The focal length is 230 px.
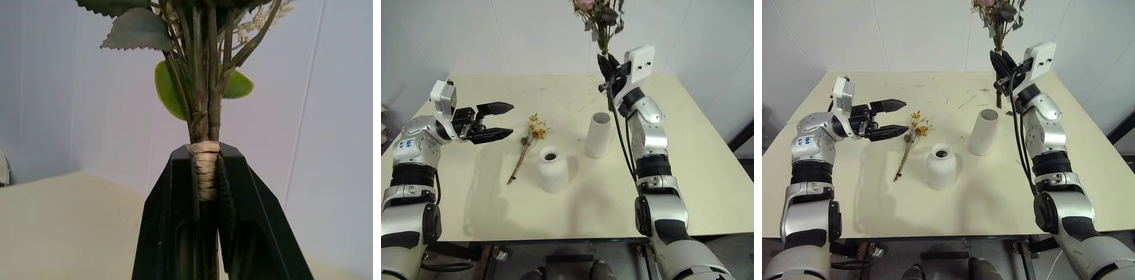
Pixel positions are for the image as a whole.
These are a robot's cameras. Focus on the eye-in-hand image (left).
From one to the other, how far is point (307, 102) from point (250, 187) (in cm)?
50.6

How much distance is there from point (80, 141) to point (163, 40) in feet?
2.710

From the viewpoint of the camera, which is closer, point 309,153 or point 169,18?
point 169,18

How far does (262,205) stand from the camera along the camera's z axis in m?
0.063

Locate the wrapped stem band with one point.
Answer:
(204, 166)

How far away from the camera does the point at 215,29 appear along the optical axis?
3.57 inches

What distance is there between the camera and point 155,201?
0.216 feet

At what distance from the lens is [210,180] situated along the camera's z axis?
0.263 ft

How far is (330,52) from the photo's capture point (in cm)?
46.6

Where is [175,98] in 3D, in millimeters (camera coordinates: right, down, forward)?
(-3, -17, 99)

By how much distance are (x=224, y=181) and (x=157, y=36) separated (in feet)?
0.216

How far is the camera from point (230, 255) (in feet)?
0.212

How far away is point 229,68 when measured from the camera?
0.095m

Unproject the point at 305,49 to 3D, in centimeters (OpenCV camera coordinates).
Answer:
(26.0, -18.9, 48.5)

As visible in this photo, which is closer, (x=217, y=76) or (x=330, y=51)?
(x=217, y=76)

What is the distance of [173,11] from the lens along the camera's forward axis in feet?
0.311

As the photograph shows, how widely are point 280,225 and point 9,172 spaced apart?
1.283 meters
